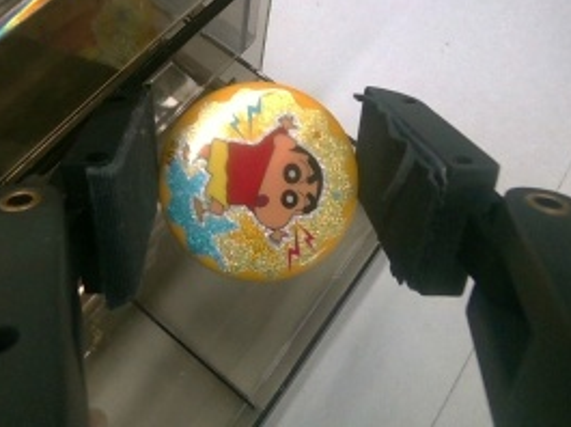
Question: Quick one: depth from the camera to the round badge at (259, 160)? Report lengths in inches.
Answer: About 3.6 in.

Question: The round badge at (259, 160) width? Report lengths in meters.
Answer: The round badge at (259, 160): about 0.040 m.

